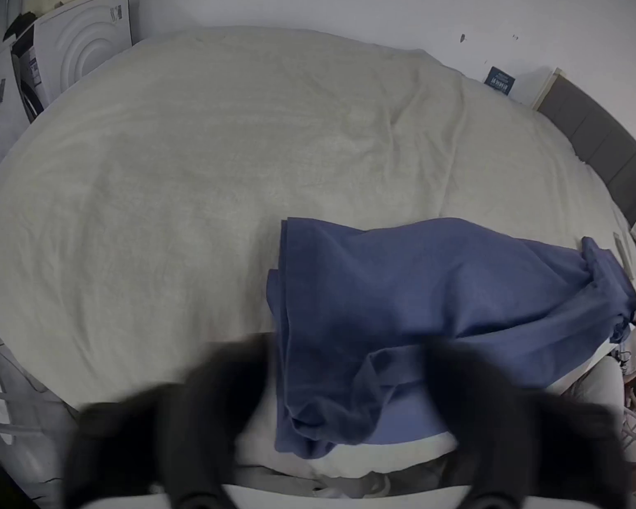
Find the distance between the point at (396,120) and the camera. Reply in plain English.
The picture puts the point at (396,120) at a depth of 0.299 m.
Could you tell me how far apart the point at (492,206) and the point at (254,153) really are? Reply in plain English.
The estimated distance from the point at (254,153) to the point at (492,206) is 0.305 m.
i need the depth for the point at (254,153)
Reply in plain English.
Relative to the camera, the point at (254,153) sits at a depth of 0.227 m.
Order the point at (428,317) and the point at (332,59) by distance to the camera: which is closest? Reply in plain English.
Of the point at (428,317) and the point at (332,59), the camera is closer to the point at (428,317).
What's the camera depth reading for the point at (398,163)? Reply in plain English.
In this image, the depth of the point at (398,163) is roughly 0.250 m.
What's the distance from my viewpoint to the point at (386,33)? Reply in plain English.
The camera sees the point at (386,33) at a depth of 0.669 m.
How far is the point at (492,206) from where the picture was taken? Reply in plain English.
The distance from the camera to the point at (492,206) comes out to 0.250 m.
